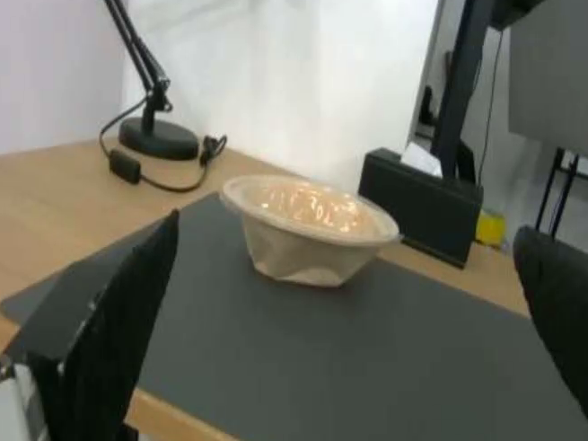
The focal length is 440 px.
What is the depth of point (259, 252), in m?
0.497
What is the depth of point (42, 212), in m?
0.515
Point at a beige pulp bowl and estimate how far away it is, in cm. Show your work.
Location: (312, 233)
Edge pixels: (242, 221), (386, 245)
Size in pixels = √((386 - 242)² + (245 - 221)²) = 146 px
True size ≈ 15.9 cm
Depth = focal length · true size / size in pixels = 440 · 15.9 / 146 = 47.9 cm
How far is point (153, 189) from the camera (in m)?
0.653
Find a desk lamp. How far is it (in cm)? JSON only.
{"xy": [163, 139], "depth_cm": 79.0}
